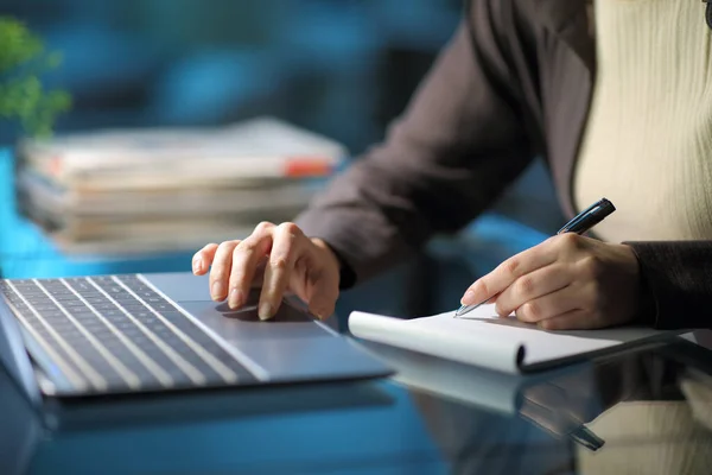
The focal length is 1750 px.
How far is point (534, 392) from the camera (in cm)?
98.7
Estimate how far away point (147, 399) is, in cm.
96.0
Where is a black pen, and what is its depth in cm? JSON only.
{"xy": [569, 227], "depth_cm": 117.2}
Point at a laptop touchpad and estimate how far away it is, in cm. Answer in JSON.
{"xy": [253, 323], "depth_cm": 109.4}
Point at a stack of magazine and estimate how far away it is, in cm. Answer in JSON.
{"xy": [169, 184], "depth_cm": 172.6}
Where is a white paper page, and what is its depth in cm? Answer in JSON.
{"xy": [491, 337], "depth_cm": 104.3}
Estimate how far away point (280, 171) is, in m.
1.778
